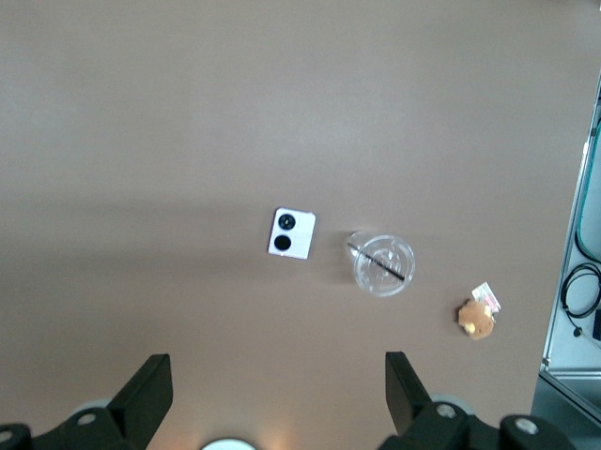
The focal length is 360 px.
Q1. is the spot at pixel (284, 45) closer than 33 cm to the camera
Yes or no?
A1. No

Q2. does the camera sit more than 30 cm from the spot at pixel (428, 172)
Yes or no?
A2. Yes

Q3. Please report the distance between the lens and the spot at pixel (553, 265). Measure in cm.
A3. I'd estimate 74.2 cm.

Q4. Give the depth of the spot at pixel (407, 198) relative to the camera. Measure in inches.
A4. It's about 27.0 in away.

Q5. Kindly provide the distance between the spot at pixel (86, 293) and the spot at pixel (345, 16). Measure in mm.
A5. Around 675 mm.

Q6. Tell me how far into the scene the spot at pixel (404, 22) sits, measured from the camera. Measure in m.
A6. Depth: 0.627 m.

